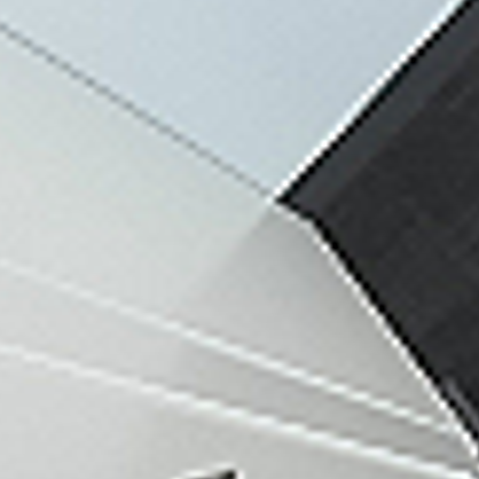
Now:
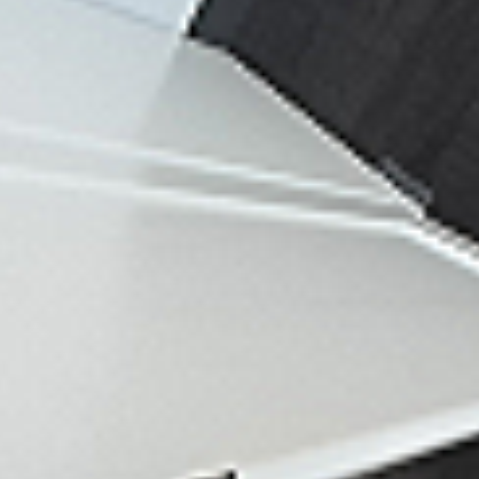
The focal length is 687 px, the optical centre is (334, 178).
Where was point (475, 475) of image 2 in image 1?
out of view
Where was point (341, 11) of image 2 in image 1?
[435, 220]
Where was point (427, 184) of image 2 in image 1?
out of view
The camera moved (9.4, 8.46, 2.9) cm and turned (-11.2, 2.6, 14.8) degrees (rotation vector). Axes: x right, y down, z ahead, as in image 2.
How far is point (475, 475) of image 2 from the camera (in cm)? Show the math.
In image 1: out of view, so can't triangulate
Depth: about 88.9 cm
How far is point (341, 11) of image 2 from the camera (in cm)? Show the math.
In image 1: (435, 220)
Lens distortion: small
Corrected for the turn = (435, 220) rotated by (11.2, -2.6, -14.8) degrees = (395, 63)
Disparity in x = 395 - 341 = 54 px
Pixels from centre = 395 - 334 = 61 px
Depth = (focal length * move right - pixels from centre * move ahead) / disparity = (687 * 9.4 - 61 * 2.9) / 54 = (6457.8 - 176.9) / 54 = 6280.9 / 54 = 116.3 cm
